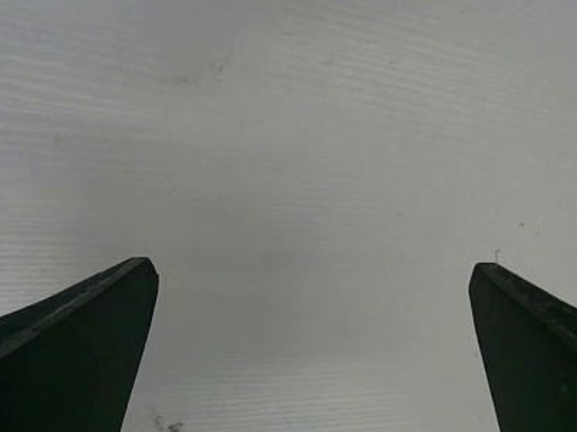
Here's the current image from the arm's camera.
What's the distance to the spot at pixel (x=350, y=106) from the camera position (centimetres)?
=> About 28.4 centimetres
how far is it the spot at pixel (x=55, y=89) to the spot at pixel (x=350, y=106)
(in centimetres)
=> About 13.6 centimetres
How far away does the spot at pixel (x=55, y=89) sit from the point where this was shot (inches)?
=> About 9.5 inches
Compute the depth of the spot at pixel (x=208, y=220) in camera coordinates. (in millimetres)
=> About 279 millimetres
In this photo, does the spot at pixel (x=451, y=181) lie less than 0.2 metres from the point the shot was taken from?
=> No
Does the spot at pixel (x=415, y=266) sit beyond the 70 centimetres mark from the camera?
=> No
